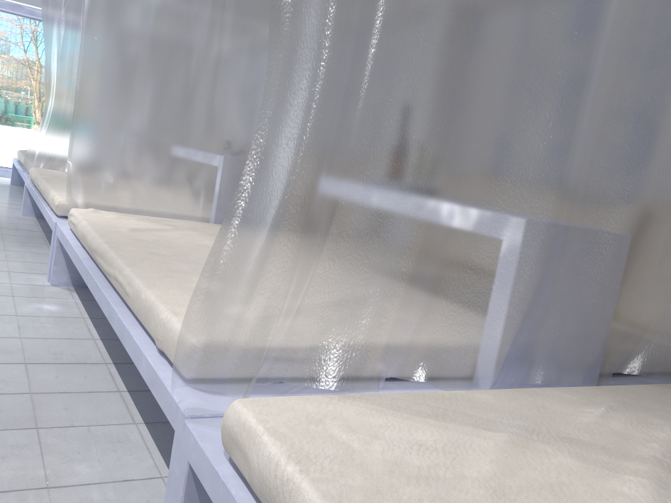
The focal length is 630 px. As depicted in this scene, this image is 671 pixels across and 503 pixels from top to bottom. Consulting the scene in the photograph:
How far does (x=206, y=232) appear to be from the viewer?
9.25 ft

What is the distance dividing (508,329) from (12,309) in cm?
202

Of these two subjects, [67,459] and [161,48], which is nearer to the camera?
[67,459]

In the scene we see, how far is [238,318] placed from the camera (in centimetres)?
114

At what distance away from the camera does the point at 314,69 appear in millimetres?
1097

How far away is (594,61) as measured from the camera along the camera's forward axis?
140 cm

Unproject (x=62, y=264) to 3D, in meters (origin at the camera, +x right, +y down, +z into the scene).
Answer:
(-1.31, 0.06, 3.01)

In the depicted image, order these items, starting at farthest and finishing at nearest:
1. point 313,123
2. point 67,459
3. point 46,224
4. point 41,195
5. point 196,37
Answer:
point 46,224 → point 41,195 → point 196,37 → point 67,459 → point 313,123

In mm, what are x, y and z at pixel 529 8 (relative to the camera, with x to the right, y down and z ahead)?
(414, -518, 1341)

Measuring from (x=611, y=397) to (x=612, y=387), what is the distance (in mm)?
106

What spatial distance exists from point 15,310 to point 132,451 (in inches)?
49.4

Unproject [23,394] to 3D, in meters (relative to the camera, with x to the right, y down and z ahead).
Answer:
(-0.89, 0.41, 1.79)

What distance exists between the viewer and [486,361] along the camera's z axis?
4.75 feet

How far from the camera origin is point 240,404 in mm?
996

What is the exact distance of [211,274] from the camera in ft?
3.80

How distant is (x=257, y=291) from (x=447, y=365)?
1.74 ft

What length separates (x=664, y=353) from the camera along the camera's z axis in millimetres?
1823

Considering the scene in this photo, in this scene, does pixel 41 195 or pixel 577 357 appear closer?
pixel 577 357

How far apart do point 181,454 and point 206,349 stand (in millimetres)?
189

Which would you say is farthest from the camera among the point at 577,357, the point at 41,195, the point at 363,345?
the point at 41,195

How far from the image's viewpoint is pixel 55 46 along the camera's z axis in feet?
15.8

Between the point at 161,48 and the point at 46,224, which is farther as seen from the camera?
the point at 46,224

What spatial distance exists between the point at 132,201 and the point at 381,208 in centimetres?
223
